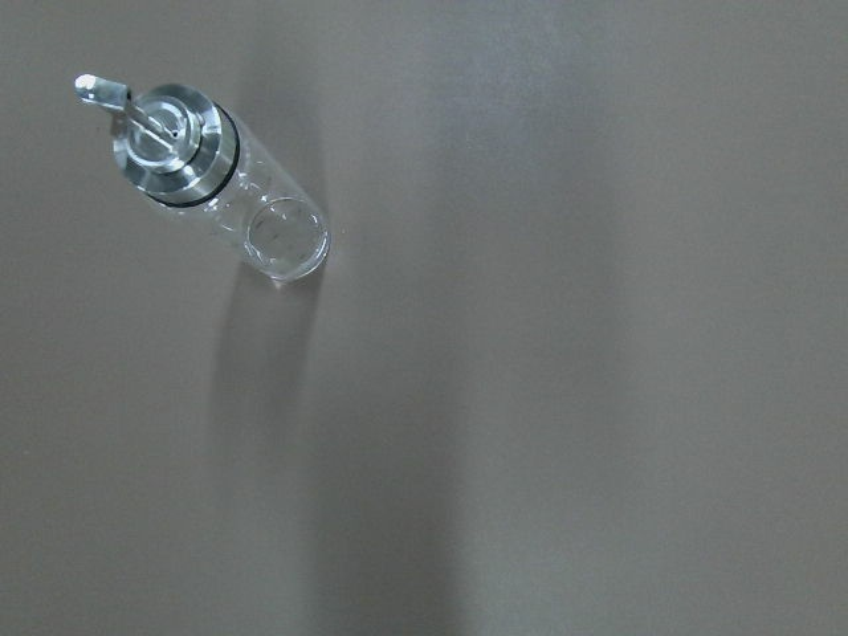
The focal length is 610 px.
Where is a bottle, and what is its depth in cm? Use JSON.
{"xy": [199, 164], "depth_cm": 26.8}
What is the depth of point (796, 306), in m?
0.40
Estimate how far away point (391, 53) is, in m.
0.44
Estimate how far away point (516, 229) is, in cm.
41.7
